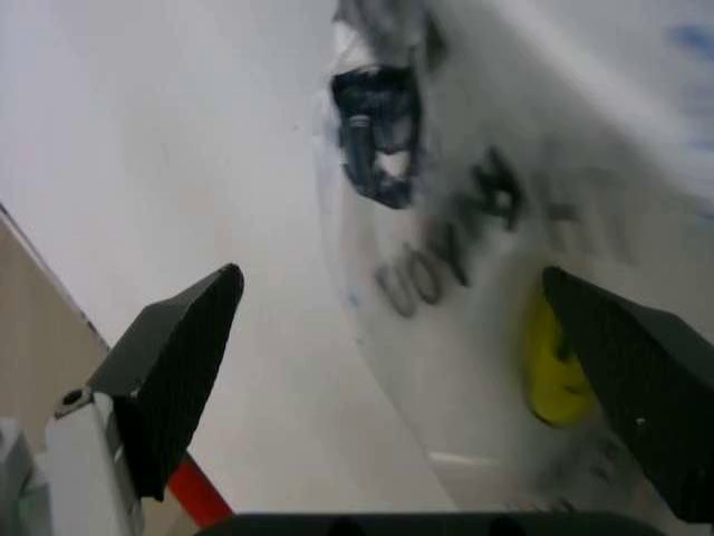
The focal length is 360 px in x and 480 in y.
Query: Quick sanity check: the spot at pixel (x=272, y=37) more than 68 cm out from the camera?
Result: No.
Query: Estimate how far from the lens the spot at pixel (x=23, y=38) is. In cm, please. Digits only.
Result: 42.1
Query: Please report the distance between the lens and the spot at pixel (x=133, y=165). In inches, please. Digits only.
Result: 16.8
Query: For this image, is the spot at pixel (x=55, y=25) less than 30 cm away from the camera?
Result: No.
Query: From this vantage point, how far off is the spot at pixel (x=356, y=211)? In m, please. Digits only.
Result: 0.261
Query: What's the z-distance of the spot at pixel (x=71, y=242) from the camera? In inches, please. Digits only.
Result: 23.5
